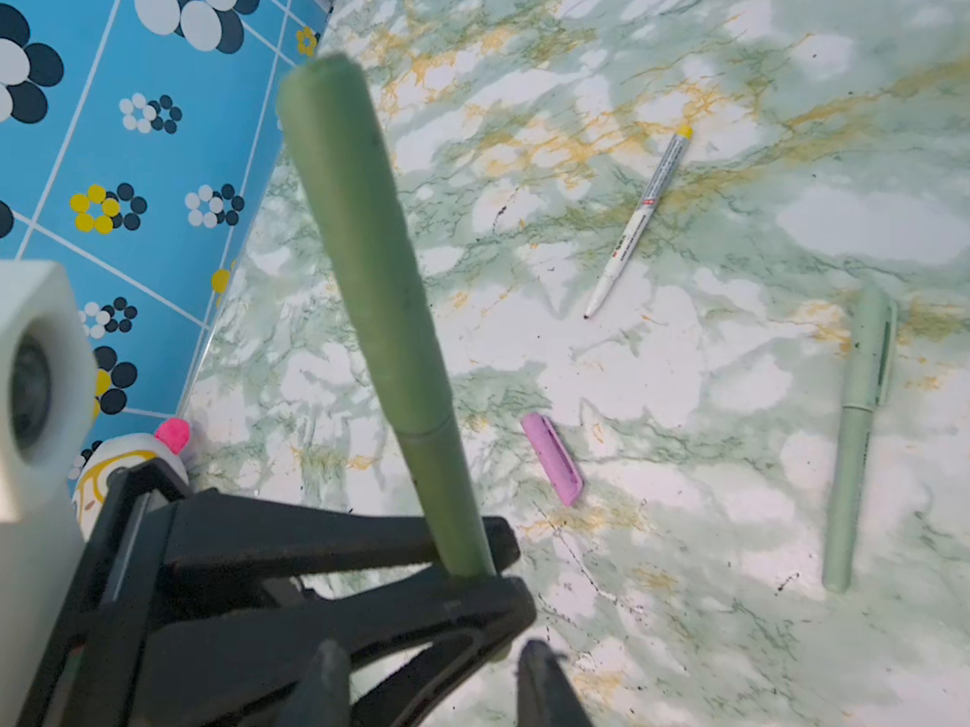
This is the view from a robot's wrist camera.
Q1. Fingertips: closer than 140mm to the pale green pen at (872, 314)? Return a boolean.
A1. false

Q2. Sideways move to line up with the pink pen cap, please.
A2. right by 80mm

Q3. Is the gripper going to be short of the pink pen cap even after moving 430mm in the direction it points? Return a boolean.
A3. false

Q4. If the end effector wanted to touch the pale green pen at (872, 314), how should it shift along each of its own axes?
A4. right by 217mm, down by 34mm and forward by 197mm

